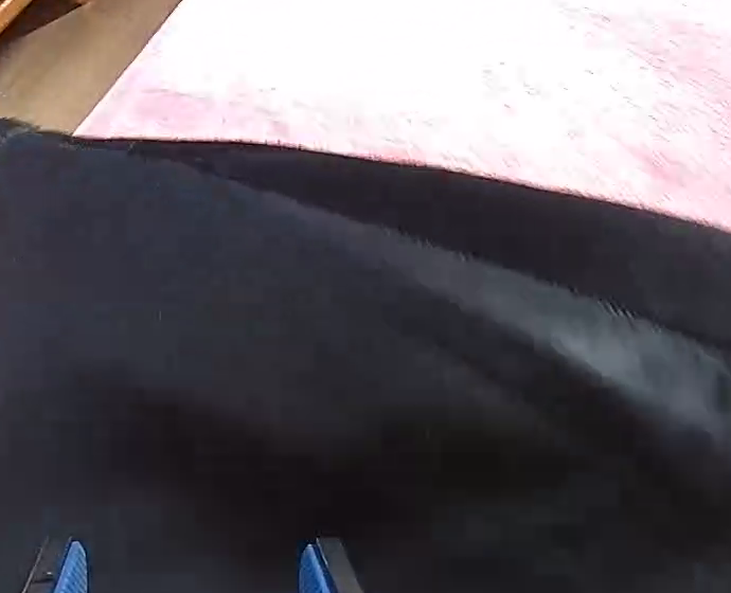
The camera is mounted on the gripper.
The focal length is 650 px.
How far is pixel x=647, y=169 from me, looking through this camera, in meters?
0.190

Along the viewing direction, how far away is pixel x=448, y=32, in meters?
0.235

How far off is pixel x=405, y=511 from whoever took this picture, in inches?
5.4

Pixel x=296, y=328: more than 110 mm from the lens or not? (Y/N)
Y

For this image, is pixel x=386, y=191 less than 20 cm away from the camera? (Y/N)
Y

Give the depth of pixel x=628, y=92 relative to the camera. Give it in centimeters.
20.9

